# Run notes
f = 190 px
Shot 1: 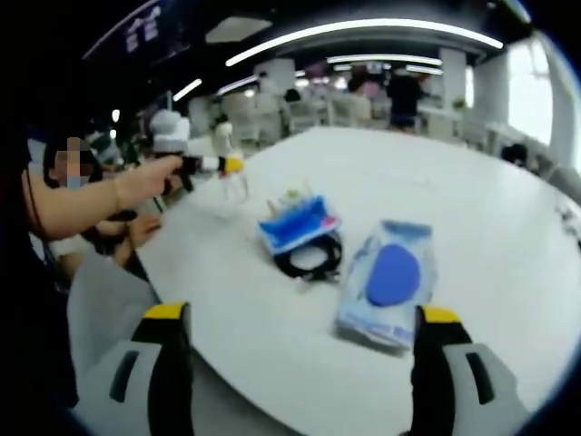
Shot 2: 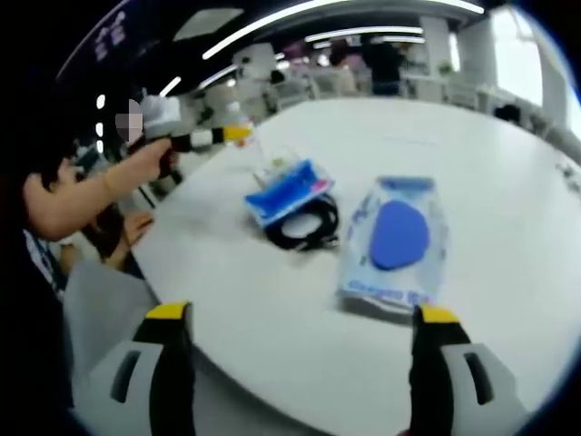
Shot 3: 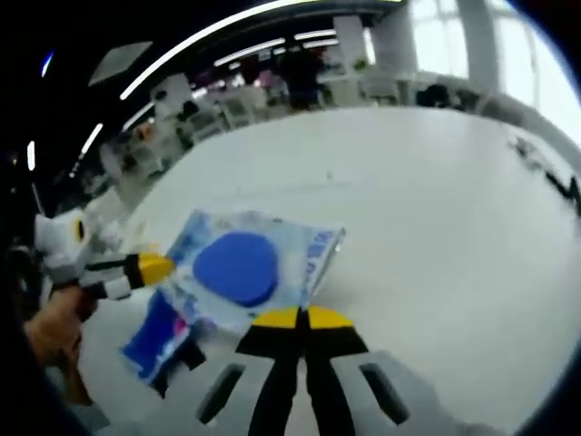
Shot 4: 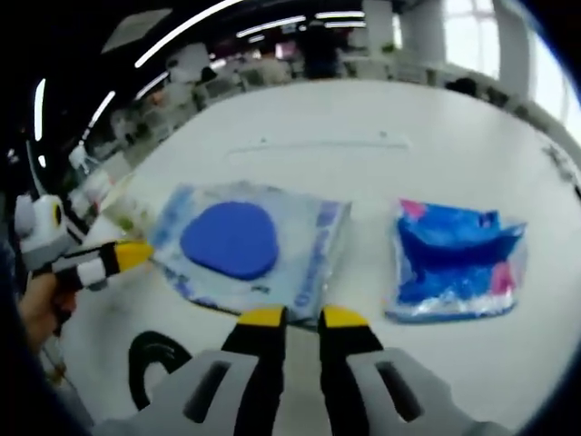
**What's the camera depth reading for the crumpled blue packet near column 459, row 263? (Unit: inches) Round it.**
4

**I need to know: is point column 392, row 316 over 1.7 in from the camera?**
Yes

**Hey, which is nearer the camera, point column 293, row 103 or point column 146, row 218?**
point column 146, row 218

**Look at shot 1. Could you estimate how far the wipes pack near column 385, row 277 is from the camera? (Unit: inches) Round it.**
10

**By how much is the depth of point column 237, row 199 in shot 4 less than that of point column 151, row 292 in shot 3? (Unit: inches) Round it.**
2

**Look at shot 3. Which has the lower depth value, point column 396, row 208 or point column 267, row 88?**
point column 396, row 208

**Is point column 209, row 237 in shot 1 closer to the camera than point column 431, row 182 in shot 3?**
No

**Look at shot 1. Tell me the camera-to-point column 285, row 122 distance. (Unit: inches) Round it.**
129

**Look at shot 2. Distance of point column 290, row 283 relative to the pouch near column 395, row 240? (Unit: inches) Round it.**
5

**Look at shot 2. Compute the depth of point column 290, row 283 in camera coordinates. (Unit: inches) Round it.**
9

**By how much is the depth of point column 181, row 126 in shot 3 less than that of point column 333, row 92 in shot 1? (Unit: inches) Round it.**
15

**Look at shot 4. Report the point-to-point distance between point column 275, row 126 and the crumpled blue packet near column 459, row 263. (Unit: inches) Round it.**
14

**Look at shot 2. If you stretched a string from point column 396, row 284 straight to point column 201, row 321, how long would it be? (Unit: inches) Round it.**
10

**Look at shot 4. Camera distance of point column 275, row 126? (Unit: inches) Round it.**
14

